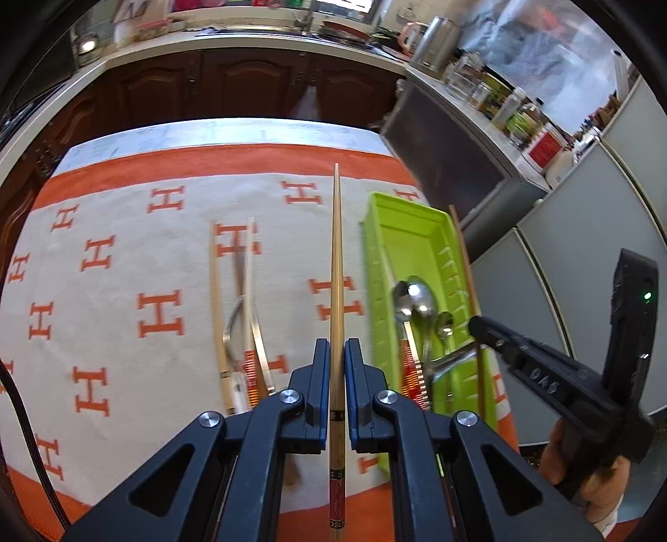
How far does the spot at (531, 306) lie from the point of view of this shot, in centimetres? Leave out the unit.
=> 46.8
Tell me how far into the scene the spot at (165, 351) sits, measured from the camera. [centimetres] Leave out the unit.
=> 18.3
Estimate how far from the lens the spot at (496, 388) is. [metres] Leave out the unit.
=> 0.256
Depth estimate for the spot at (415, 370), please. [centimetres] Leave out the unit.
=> 22.5
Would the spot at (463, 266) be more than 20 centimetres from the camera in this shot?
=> Yep
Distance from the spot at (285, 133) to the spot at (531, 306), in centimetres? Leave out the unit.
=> 63.8
